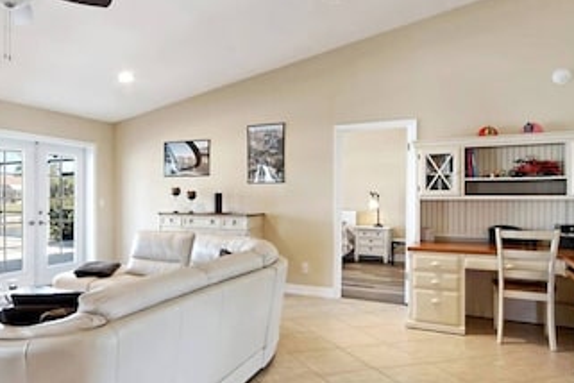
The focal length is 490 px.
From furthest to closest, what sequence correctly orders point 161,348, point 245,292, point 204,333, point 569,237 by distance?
point 569,237 > point 245,292 > point 204,333 > point 161,348

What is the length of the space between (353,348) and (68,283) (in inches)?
104

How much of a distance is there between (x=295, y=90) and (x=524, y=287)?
3.22m

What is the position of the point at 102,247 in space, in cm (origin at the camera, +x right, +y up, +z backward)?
(-280, -86, -696)

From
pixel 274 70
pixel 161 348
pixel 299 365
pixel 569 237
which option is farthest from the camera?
pixel 274 70

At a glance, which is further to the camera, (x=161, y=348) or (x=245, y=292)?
(x=245, y=292)

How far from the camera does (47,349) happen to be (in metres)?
1.69

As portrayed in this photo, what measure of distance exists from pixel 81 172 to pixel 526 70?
5.67m

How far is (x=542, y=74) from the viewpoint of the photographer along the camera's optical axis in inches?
208

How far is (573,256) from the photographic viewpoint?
175 inches

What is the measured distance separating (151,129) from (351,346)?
4.30m

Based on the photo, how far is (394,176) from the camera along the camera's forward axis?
9191 millimetres

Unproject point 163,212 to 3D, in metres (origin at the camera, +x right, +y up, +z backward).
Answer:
(-1.81, -0.30, -6.79)

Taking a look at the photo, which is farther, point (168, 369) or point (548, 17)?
point (548, 17)

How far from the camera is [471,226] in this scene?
5.58 meters

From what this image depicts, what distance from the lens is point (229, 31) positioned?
15.5 feet

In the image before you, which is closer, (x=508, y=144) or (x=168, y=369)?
(x=168, y=369)

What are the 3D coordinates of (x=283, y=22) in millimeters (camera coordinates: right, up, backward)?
(-71, 1660, -4795)

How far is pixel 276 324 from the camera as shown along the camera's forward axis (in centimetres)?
369

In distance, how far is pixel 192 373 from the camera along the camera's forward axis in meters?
2.46

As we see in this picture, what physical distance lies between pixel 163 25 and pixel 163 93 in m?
2.11

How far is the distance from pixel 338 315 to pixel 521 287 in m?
1.66

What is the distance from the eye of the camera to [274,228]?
6337mm
